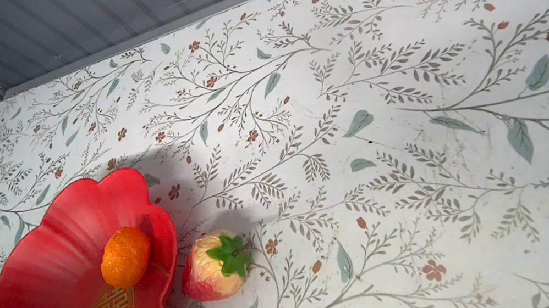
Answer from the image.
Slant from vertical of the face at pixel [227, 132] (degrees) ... 90
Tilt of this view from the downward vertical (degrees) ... 37
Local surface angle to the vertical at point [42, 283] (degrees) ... 42
